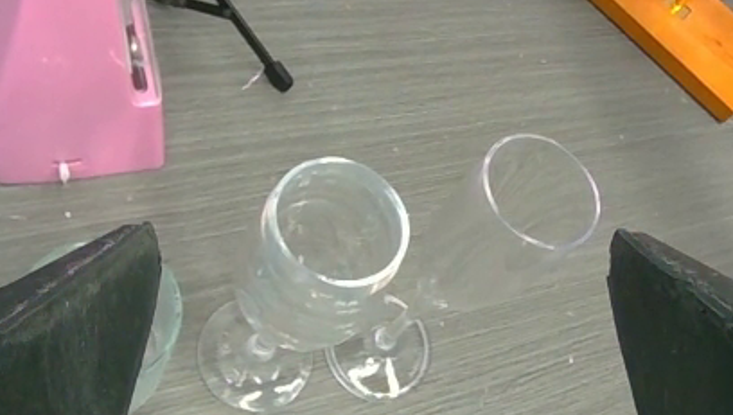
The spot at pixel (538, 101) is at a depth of 24.8in.
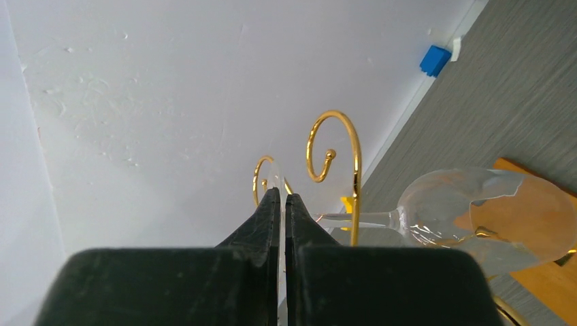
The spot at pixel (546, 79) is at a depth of 14.0in.
